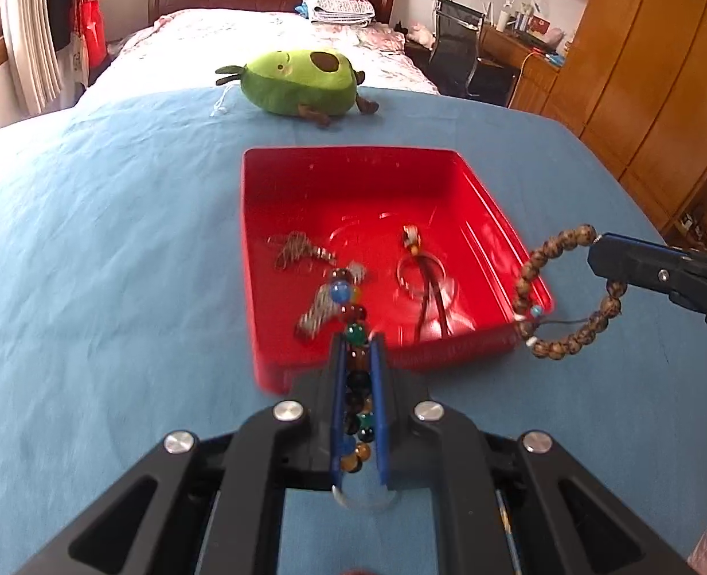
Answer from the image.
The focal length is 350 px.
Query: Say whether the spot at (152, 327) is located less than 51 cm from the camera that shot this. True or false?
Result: true
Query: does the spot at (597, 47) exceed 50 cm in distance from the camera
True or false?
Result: true
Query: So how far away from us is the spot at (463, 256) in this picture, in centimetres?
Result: around 39 cm
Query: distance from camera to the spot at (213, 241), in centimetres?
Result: around 34 cm
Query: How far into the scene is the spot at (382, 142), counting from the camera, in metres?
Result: around 0.49 m
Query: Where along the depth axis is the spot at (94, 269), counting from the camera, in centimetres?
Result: around 29 cm
